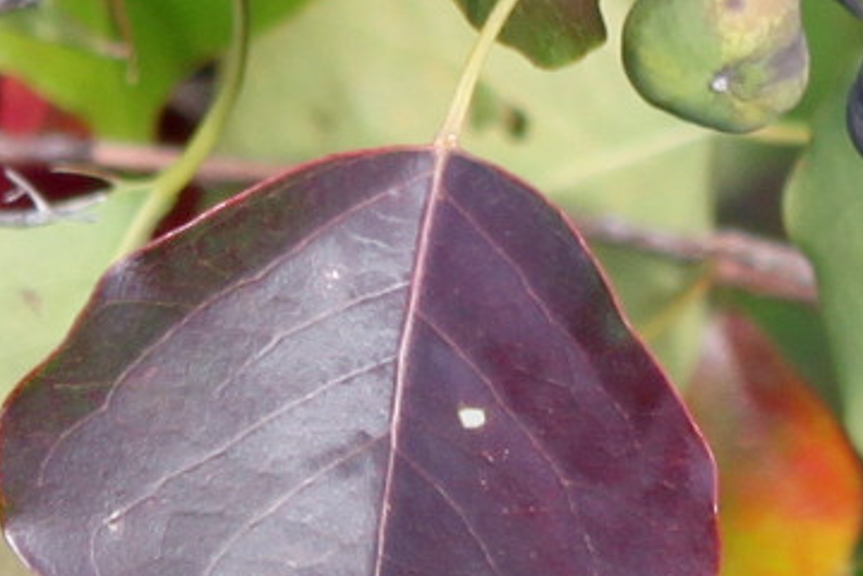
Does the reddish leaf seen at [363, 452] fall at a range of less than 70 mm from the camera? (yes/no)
no
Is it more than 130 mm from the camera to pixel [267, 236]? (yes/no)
yes
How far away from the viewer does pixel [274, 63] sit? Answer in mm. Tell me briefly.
About 293 mm.
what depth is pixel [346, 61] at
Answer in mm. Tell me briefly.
Maybe 294 mm.
